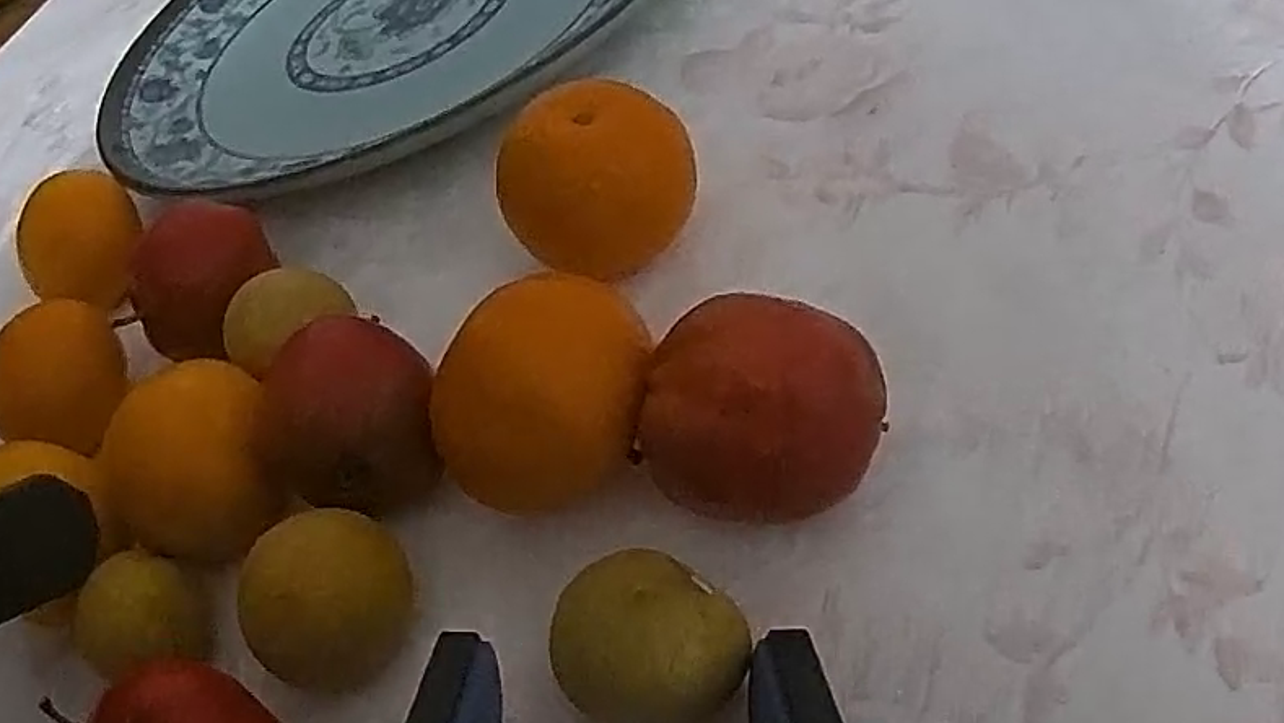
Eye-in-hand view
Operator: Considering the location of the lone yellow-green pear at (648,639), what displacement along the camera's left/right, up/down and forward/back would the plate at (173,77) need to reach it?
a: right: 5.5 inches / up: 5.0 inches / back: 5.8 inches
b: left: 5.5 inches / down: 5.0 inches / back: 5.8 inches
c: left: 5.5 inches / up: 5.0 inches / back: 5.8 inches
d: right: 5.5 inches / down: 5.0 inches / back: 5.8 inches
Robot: d
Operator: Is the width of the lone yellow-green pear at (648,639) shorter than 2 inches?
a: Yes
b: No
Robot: a
